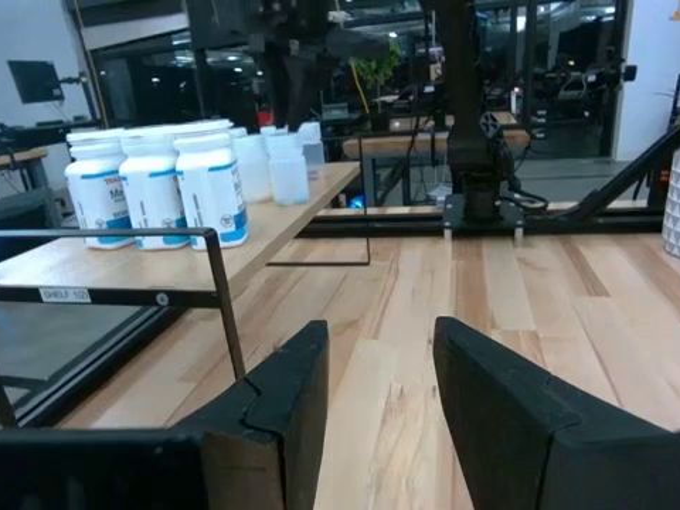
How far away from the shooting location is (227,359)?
1.490 ft

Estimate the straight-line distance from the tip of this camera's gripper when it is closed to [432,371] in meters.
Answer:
0.315

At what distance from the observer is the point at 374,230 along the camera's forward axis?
0.775 meters

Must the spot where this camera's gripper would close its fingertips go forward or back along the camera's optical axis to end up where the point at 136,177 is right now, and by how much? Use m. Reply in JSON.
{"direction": "forward", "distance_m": 0.191}

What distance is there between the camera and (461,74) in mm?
628

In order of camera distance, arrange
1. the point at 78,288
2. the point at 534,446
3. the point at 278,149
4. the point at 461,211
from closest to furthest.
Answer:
the point at 534,446 → the point at 78,288 → the point at 278,149 → the point at 461,211

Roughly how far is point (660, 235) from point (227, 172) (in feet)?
2.097

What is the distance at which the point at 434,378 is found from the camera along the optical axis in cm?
39.4

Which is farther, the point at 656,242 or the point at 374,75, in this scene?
the point at 374,75

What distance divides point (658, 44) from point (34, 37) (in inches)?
206.79

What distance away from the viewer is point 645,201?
801 mm

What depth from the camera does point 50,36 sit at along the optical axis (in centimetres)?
388.0

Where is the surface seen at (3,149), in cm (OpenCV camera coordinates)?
(-258.4, -81.1, 348.1)

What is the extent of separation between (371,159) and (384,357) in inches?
68.44

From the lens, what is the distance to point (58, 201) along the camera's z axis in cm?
358.5

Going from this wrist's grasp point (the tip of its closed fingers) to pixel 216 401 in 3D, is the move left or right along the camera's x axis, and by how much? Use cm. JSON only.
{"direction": "left", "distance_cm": 2.7}

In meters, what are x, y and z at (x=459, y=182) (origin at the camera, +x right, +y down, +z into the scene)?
(0.194, -0.118, 0.748)

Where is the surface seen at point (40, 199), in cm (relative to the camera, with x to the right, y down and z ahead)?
(-226.2, -42.3, 342.7)

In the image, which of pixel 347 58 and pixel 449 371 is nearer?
pixel 449 371

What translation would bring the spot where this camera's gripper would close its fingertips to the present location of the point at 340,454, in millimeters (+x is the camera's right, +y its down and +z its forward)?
(-9, 121, 215)

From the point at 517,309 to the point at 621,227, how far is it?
0.310 meters

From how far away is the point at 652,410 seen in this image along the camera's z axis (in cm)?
33.4

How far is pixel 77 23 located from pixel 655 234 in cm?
477.4

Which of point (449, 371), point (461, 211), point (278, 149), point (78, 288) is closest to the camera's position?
point (449, 371)

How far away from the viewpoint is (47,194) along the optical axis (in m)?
3.492

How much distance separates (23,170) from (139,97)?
1238 millimetres

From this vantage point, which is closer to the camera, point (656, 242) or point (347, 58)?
point (347, 58)
